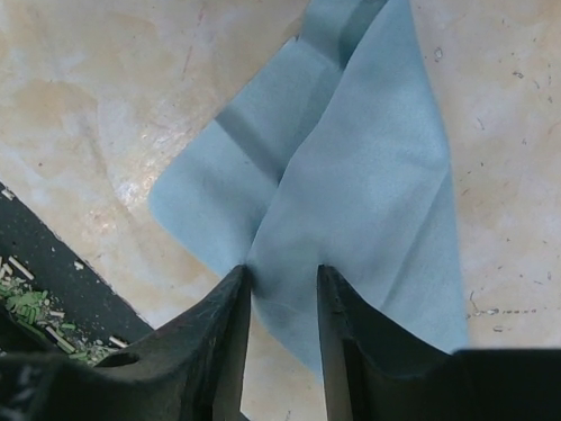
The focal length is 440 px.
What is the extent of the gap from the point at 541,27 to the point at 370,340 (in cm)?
12.2

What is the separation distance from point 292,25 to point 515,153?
3.41 inches

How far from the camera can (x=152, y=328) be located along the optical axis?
155 millimetres

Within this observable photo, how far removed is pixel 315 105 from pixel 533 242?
0.306 ft

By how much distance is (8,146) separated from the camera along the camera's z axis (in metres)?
0.14

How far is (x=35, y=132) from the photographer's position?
139 millimetres

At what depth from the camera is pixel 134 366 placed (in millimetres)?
70

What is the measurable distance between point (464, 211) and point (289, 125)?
6.8cm

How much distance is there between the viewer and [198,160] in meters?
0.14

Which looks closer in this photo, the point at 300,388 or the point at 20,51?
the point at 20,51

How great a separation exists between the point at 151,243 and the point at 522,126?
0.13 meters

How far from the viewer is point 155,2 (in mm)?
133

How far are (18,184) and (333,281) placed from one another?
0.340 ft

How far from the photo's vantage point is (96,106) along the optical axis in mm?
138

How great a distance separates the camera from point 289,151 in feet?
0.47

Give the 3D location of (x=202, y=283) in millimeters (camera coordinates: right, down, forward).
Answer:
(-26, 25, 152)

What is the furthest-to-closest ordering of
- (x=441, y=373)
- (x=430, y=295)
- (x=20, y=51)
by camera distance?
(x=430, y=295) > (x=20, y=51) > (x=441, y=373)

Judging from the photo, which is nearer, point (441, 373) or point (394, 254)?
point (441, 373)

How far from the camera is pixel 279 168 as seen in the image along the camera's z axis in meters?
0.14

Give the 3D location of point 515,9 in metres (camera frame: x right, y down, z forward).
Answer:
(0.076, -0.065, 0.138)

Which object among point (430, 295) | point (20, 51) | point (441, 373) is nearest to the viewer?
point (441, 373)

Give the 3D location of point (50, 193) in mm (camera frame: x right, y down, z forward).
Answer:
(-74, -6, 143)
